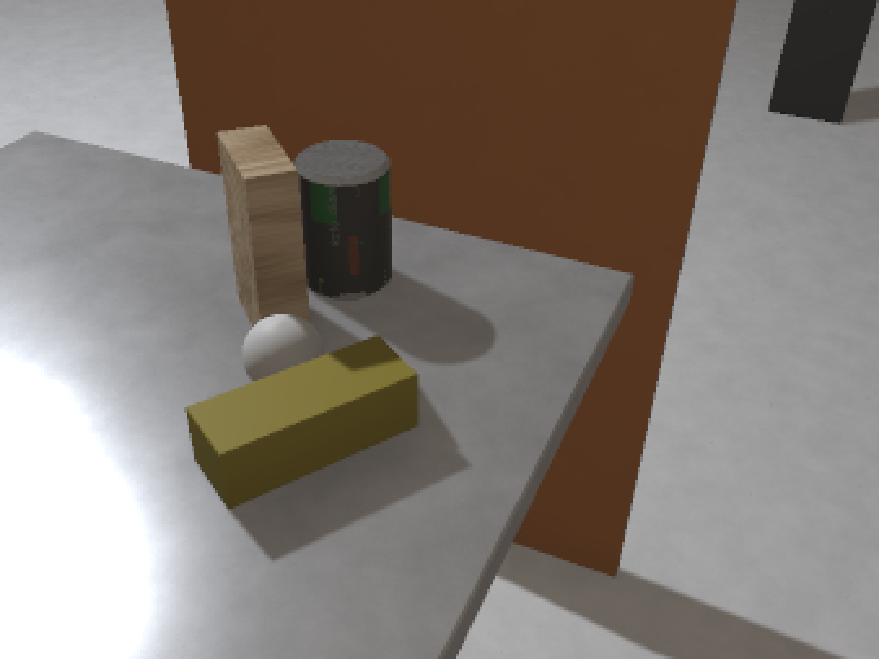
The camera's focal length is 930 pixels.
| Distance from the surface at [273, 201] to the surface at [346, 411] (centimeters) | 15.4 |
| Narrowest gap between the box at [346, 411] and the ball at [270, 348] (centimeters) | 0.8 |
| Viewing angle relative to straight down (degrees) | 54 |
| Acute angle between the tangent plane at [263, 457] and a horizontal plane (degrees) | 90 |
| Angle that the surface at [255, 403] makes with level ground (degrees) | 0 |
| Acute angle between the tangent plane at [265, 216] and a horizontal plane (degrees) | 90 |
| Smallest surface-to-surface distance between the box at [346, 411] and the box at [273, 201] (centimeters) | 7.2 |
